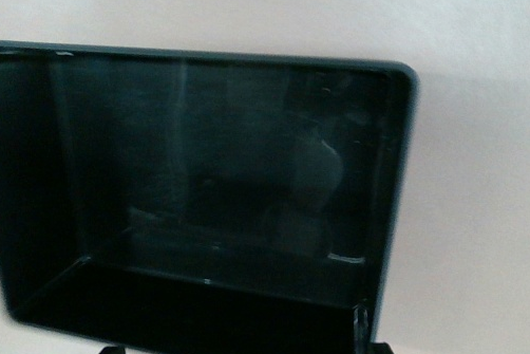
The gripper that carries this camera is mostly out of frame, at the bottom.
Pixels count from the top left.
L/R offset from the fingertips to the box at 200,211: 60 mm left
forward gap from the jaw tips along the gripper's axis to the box at 200,211: 239 mm
wrist image vertical delta from the gripper axis to the box at 200,211: 22 mm up
